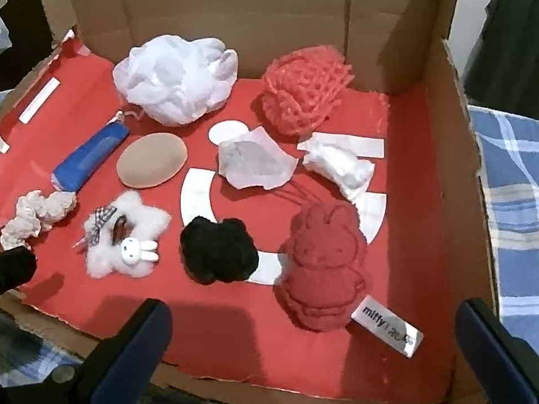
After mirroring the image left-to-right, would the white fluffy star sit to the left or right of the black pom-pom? Right.
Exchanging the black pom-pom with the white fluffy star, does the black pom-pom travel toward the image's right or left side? Left.
